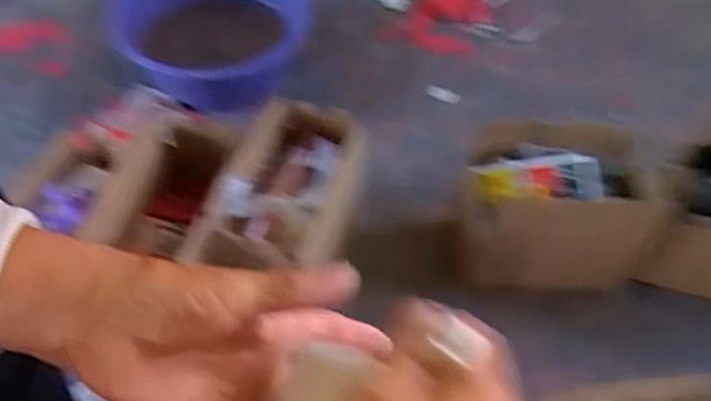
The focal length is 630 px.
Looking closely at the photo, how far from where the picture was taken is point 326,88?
1.089 m

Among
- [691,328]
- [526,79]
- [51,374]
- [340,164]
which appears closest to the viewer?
[51,374]

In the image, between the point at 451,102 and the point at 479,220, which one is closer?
the point at 479,220

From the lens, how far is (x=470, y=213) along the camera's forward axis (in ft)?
2.461

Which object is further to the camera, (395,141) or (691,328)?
(395,141)

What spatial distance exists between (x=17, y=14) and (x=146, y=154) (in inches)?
19.31

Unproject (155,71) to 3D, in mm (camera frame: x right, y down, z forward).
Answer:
(-284, -183, 888)

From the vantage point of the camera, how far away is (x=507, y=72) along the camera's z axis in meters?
1.038

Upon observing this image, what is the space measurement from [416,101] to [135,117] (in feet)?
1.437

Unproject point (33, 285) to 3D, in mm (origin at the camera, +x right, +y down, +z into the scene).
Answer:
(-139, 37, 270)

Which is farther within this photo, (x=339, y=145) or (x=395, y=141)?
(x=395, y=141)

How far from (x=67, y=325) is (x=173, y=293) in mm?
47

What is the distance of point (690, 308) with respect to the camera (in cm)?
81.2

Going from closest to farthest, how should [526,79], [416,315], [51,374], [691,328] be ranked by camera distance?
[416,315], [51,374], [691,328], [526,79]

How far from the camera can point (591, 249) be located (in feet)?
2.403

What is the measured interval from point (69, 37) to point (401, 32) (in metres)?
0.553

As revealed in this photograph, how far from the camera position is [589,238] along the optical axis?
721 mm

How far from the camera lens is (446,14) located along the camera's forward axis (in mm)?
1131

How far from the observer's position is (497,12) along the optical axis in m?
1.170

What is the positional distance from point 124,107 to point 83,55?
13.6cm

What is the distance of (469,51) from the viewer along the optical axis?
1.084 metres

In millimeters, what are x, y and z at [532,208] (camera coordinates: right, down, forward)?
(196, 8, 707)

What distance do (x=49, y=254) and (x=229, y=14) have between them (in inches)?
32.83
